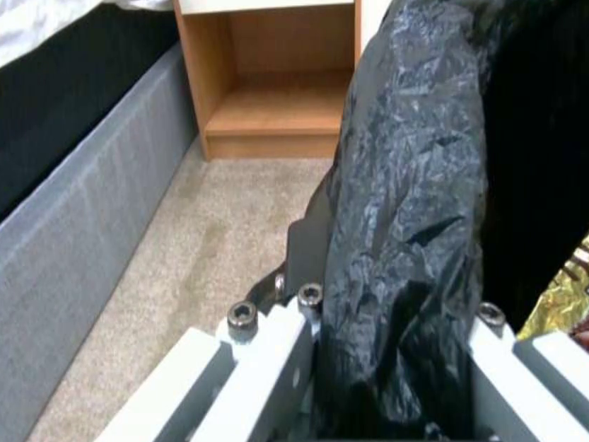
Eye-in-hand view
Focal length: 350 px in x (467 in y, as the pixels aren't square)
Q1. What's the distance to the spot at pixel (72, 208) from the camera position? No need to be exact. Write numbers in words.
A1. five hundred forty millimetres

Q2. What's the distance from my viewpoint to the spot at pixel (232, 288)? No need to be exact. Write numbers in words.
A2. six hundred twenty-six millimetres

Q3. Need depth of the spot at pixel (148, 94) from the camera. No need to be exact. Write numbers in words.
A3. seven hundred forty-four millimetres

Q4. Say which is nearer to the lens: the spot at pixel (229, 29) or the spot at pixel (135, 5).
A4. the spot at pixel (135, 5)

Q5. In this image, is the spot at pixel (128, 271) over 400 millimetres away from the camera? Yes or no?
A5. yes

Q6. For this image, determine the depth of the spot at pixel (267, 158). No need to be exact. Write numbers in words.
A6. eight hundred eighty-six millimetres

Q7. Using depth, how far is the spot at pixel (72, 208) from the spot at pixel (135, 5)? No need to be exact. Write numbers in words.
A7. three hundred fifty-nine millimetres

